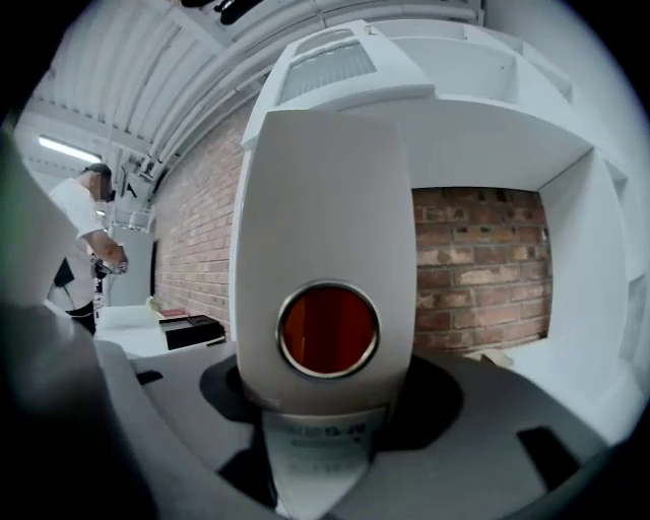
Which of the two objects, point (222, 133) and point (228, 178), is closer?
point (228, 178)

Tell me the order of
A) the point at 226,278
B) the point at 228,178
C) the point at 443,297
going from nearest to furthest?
the point at 443,297 < the point at 226,278 < the point at 228,178

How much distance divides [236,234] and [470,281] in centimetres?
54.1

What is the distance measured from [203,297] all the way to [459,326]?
113.8cm

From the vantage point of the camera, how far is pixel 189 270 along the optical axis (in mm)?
810

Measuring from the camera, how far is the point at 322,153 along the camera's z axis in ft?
0.215

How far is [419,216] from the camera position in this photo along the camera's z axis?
1.271 ft

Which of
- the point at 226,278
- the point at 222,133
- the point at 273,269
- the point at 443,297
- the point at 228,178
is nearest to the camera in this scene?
the point at 273,269

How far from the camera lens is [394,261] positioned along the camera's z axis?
6.6 centimetres

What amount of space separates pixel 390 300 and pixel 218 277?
839 millimetres

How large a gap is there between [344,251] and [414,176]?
0.345 meters

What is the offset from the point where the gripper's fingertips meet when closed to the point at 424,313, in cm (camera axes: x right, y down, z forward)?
(26.5, 8.8, 26.0)

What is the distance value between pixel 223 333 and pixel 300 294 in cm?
83.4

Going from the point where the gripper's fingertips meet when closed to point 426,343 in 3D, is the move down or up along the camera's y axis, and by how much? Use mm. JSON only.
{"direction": "down", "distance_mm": 176}

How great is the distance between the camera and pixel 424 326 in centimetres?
36.2

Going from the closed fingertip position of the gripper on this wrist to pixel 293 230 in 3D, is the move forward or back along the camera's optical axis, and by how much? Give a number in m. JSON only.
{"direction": "back", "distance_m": 0.044}

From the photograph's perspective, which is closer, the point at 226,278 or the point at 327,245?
the point at 327,245

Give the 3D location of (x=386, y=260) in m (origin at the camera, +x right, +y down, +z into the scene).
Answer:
(0.025, 0.000, 0.066)

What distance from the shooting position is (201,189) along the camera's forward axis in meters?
0.857

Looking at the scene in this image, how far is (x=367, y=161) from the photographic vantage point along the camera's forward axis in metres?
0.066

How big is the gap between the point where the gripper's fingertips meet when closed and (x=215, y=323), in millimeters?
773

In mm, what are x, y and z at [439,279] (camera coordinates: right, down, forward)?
(296, 50, 360)

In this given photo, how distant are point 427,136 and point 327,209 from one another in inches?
10.42

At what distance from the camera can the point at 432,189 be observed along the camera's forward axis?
0.377m

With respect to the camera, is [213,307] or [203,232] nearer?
[213,307]

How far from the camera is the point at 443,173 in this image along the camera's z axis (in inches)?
10.33

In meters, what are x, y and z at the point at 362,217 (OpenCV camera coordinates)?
(0.014, -0.019, 0.065)
